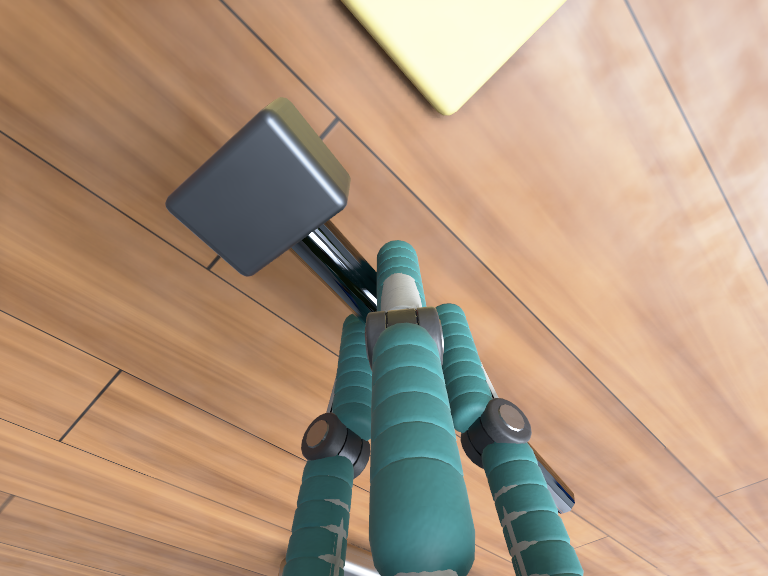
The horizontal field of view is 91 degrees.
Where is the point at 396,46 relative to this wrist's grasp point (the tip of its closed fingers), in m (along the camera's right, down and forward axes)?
(-0.001, -0.120, 0.038)

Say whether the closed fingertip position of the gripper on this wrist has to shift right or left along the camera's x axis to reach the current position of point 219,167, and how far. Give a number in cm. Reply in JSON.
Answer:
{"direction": "left", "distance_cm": 4.6}

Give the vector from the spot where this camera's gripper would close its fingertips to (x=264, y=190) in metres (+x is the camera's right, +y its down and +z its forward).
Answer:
(-0.037, -0.036, -0.037)

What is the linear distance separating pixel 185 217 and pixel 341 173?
1.68 inches

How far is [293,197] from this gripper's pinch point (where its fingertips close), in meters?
0.058

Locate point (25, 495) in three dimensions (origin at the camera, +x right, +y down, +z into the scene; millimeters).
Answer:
(-380, 220, 401)

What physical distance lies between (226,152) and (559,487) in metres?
0.216

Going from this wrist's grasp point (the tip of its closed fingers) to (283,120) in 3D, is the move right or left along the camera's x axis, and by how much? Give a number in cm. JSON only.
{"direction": "left", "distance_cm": 3.0}

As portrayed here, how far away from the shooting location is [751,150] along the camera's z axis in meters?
0.212

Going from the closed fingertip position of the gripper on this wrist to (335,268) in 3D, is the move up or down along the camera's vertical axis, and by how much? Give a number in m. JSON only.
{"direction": "up", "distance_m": 0.017}

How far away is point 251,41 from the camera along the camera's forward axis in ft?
0.588

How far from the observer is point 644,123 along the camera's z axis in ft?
0.666

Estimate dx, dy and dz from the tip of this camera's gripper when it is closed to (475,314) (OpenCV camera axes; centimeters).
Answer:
(6.0, 0.8, 14.2)

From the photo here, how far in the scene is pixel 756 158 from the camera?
21.5cm

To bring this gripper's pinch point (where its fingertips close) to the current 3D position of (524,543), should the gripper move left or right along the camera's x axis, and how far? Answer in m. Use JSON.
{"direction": "right", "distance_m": 0.024}

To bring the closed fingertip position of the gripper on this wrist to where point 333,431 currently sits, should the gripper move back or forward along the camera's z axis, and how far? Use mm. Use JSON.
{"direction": "back", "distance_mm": 29}

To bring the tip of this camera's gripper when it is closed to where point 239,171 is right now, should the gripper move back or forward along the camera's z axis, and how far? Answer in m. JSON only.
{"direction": "back", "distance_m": 0.040}

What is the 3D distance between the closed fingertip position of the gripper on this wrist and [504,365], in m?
0.201

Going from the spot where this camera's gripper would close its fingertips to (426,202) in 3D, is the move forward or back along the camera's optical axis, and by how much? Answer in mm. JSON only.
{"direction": "forward", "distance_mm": 94}

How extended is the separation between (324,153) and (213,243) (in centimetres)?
3.9
